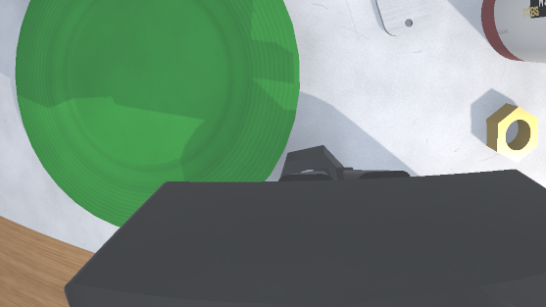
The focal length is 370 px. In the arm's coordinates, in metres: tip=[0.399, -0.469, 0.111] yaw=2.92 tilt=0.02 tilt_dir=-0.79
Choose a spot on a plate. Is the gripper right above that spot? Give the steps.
Plate: pixel (155, 64)
Where the gripper would land: (330, 162)
Gap right in the picture ≈ -0.087 m
Gap up in the picture ≈ 0.049 m
Picture right, in the arm's axes = (cos(yaw), sin(yaw)) = (cos(2.92), sin(2.92)) = (-0.976, 0.220)
Picture up, in the arm's axes = (-sin(yaw), cos(yaw)) = (-0.220, -0.976)
Move = gap right × picture right + gap up × picture up = -0.087 × (-0.976, 0.220) + 0.049 × (-0.220, -0.976) = (0.074, -0.067) m
Target = tip + move = (0.399, -0.469) + (0.074, -0.067) = (0.473, -0.536) m
Distance to move = √(0.074² + (-0.067)²) = 0.100 m
Lined up (within 0.02 m)? 0.100 ≥ 0.02, so no
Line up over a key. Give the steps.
Key: pixel (400, 0)
Where the gripper would land: (330, 162)
Gap right in the picture ≈ 0.036 m
Gap up in the picture ≈ 0.075 m
Picture right, in the arm's axes = (cos(yaw), sin(yaw)) = (cos(2.92), sin(2.92)) = (-0.976, 0.220)
Picture up, in the arm's axes = (-sin(yaw), cos(yaw)) = (-0.220, -0.976)
Move = gap right × picture right + gap up × picture up = 0.036 × (-0.976, 0.220) + 0.075 × (-0.220, -0.976) = (-0.052, -0.065) m
Target = tip + move = (0.399, -0.469) + (-0.052, -0.065) = (0.347, -0.534) m
Distance to move = √((-0.052)² + (-0.065)²) = 0.083 m
Lined up to begin with (within 0.02 m)? 0.083 ≥ 0.02, so no
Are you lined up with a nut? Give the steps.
Nut: pixel (521, 137)
Where the gripper would land: (330, 162)
Gap right in the picture ≈ 0.105 m
Gap up in the picture ≈ 0.005 m
Picture right, in the arm's axes = (cos(yaw), sin(yaw)) = (cos(2.92), sin(2.92)) = (-0.976, 0.220)
Picture up, in the arm's axes = (-sin(yaw), cos(yaw)) = (-0.220, -0.976)
Move = gap right × picture right + gap up × picture up = 0.105 × (-0.976, 0.220) + 0.005 × (-0.220, -0.976) = (-0.104, 0.018) m
Target = tip + move = (0.399, -0.469) + (-0.104, 0.018) = (0.295, -0.451) m
Distance to move = √((-0.104)² + 0.018²) = 0.106 m
Lined up (within 0.02 m)? 0.106 ≥ 0.02, so no
